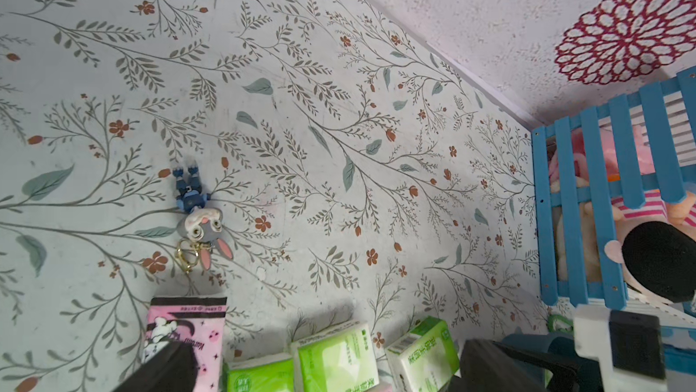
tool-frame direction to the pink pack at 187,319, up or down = Down
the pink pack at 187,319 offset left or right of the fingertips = Left: 10.6 cm
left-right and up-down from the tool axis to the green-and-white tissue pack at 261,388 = Left: 5.7 cm, down: 14.1 cm
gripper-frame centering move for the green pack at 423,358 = Right: 9.1 cm, down: 19.9 cm
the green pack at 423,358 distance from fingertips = 25.8 cm
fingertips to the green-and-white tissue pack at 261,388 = 17.0 cm
